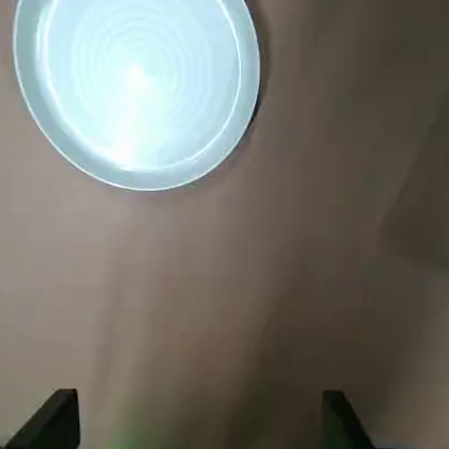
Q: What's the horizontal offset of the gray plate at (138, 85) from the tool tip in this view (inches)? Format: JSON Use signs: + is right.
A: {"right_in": -2.5}
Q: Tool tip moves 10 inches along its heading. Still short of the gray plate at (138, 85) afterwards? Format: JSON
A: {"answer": false}
